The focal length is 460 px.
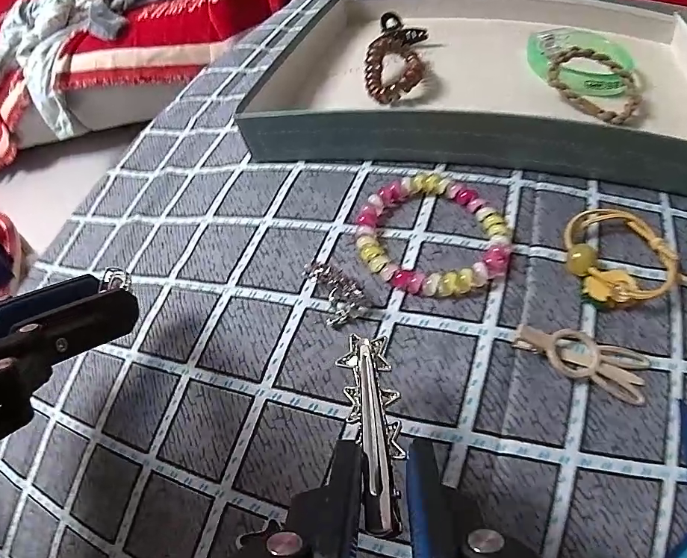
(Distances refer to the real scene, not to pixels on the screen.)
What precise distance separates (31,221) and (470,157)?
1.759 m

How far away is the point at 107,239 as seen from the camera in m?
0.272

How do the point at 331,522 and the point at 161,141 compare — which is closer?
the point at 331,522

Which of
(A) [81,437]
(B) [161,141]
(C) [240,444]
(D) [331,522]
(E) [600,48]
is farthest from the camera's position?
(B) [161,141]

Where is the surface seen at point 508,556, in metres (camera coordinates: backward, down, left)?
(-0.063, 0.046, -0.027)

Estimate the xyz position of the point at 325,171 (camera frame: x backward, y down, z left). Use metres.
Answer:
(-0.247, -0.059, 0.010)

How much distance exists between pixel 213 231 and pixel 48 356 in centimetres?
12.5

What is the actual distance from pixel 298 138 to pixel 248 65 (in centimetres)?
17.7

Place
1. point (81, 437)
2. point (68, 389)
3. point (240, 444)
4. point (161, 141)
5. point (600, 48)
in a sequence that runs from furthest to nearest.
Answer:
1. point (161, 141)
2. point (600, 48)
3. point (68, 389)
4. point (81, 437)
5. point (240, 444)

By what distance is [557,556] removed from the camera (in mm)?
115

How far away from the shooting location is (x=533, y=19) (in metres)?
0.318

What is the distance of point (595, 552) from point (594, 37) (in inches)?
12.52

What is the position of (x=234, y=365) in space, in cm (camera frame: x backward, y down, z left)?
(-18.7, 3.5, 4.6)

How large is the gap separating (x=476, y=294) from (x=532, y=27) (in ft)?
0.890

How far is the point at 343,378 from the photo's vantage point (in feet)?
0.563

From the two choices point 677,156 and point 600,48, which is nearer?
point 677,156

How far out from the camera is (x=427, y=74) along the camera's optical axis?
0.282 meters

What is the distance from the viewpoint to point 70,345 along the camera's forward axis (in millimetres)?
140

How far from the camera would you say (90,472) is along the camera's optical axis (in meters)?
0.173

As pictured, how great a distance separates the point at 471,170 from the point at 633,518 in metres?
0.176

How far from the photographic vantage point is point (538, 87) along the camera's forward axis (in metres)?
0.253

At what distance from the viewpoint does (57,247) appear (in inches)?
11.01
